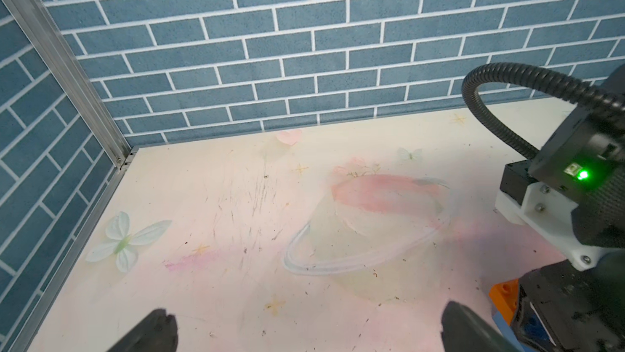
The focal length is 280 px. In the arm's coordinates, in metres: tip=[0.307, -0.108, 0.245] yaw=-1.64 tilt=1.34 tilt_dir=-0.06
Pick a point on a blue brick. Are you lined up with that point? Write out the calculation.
Blue brick: pixel (501, 322)
Spot straight below the gripper: below the picture
Error right in the picture ≈ 0.181 m
Error up in the picture ≈ 0.072 m
Picture right, in the arm's axes = (cos(yaw), sin(yaw)) = (cos(-1.64), sin(-1.64)) = (-0.069, -0.998)
Picture up, in the arm's axes = (-sin(yaw), cos(yaw)) = (0.998, -0.069)
Move = error right × picture right + error up × picture up = 0.181 × (-0.069, -0.998) + 0.072 × (0.998, -0.069) = (0.059, -0.186) m
Target = tip + move = (0.307, -0.108) + (0.059, -0.186) = (0.366, -0.294) m
Distance to move = √(0.059² + (-0.186)²) = 0.195 m
Lined up (within 0.02 m)? 0.195 ≥ 0.02, so no
